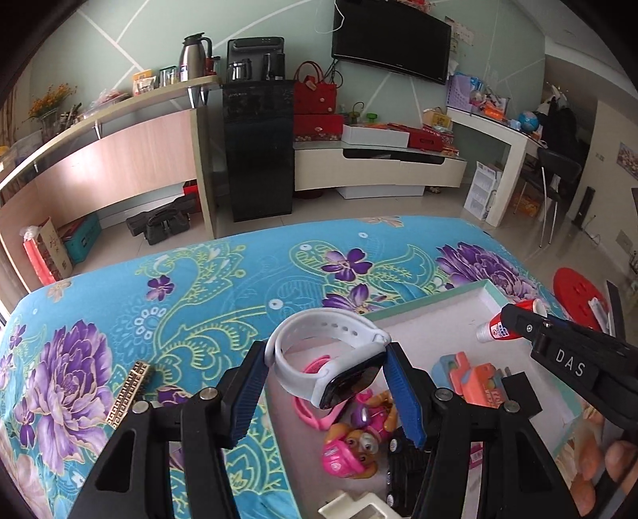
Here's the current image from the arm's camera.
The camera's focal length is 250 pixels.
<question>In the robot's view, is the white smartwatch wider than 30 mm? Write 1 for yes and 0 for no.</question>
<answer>1</answer>
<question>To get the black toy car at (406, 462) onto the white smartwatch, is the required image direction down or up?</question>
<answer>up</answer>
